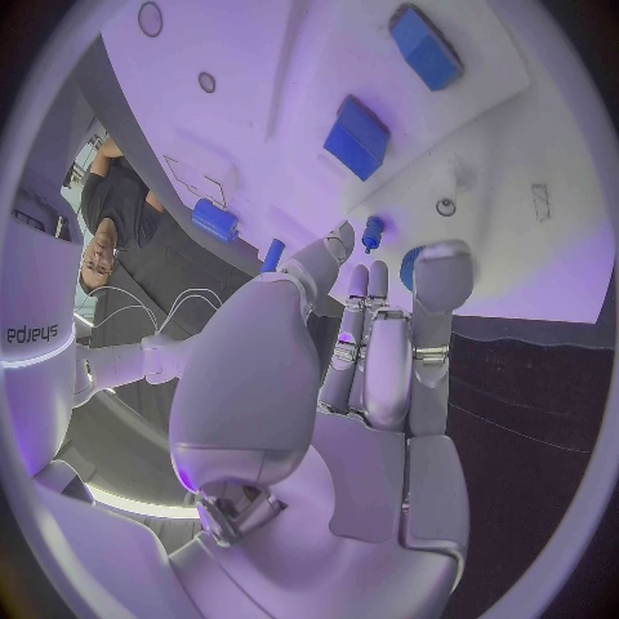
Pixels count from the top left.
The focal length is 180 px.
From the camera, how far is the spot at <306, 206>? In meters, please.
0.134 meters or so.
does the small blue peg near <370, 232> exceed 0.2 meters in distance from the camera
Nope
please estimate depth for the spot at <353, 203>
In meters, please.
The spot at <353, 203> sits about 0.104 meters away.
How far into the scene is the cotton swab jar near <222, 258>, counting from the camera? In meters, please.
I don't see any cotton swab jar in this image.
